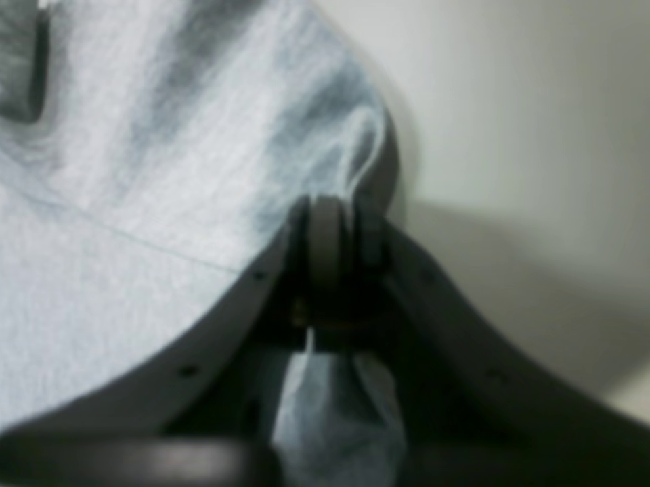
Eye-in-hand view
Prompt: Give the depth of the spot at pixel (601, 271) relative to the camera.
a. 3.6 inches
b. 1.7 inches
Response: a.

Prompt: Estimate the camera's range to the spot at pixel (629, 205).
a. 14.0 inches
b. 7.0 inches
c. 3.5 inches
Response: c.

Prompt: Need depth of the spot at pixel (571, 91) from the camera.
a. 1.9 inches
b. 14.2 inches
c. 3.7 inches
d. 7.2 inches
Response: c.

